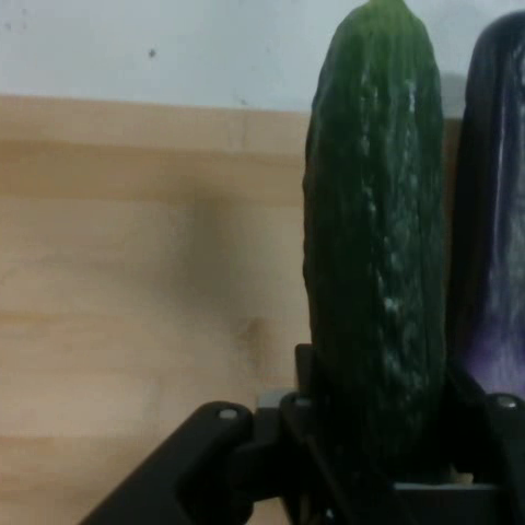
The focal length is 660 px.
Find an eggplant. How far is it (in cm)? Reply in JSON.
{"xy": [513, 218], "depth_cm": 25.2}
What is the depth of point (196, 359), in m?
0.269
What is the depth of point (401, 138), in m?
0.136
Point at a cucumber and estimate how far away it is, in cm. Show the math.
Pixel: (375, 241)
Edge pixels: (304, 232), (444, 232)
Size in pixels = 444 - 304 = 140 px
Real size ≈ 3.1 cm
Distance from the camera = focal length × real size / size in pixels = 660 × 3.1 / 140 = 14.6 cm
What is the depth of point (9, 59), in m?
0.302
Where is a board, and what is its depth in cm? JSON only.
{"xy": [79, 275], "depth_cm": 27.2}
